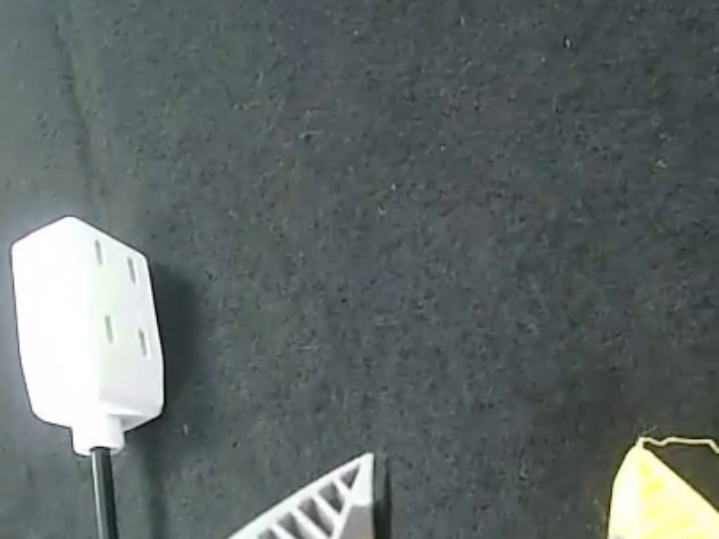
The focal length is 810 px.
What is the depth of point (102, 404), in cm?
19.3
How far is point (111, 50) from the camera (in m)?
0.264
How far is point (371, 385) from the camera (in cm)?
18.9
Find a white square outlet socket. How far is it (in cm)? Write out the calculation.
Position in the image: (89, 328)
Endpoints: (69, 218), (106, 448)
Size in the image = √((106 − 69)² + (448 − 218)²) = 233 px
Real size ≈ 5.8 cm
Distance from the camera = focal length × real size / size in the image = 810 × 5.8 / 233 = 20.2 cm
